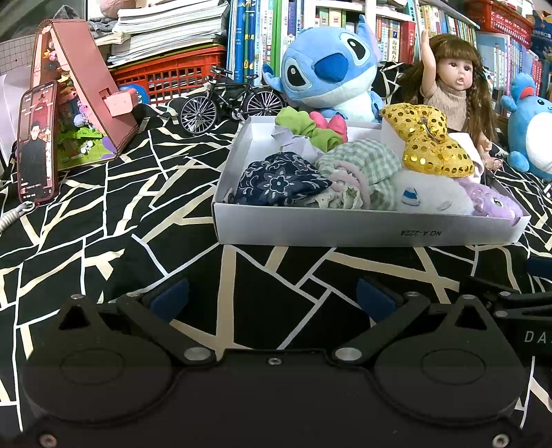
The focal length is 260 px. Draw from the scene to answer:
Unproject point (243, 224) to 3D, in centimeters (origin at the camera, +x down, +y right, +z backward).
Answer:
(0.5, -2.0, -16.9)

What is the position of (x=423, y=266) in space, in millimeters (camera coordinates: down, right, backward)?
(36, 110, -164)

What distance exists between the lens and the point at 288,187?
169mm

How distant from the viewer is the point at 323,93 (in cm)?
31.9

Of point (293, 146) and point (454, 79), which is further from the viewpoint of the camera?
point (454, 79)

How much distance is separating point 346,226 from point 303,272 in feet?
0.136

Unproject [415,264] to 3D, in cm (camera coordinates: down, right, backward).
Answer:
(3.4, 10.3, -16.6)

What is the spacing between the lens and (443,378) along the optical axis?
42 mm

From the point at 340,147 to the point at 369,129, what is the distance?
0.165 metres

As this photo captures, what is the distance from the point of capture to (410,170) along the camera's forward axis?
20.3 centimetres

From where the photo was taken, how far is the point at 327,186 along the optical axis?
0.563ft

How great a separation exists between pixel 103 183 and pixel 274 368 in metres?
0.296

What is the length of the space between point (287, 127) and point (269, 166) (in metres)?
0.100

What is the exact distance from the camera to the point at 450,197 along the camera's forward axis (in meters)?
0.174

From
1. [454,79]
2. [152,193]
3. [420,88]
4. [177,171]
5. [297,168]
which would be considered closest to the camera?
[297,168]

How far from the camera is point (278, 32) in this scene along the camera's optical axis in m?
0.370

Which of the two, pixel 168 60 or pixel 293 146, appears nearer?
pixel 293 146

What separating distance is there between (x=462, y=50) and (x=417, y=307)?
447mm

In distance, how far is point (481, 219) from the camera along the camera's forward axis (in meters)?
0.157

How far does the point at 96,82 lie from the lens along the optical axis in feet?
0.903

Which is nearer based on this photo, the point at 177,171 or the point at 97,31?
the point at 177,171

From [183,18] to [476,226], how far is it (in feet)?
1.551

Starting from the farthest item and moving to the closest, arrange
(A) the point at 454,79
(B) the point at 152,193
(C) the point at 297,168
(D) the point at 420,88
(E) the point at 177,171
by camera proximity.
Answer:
(D) the point at 420,88 → (A) the point at 454,79 → (E) the point at 177,171 → (B) the point at 152,193 → (C) the point at 297,168
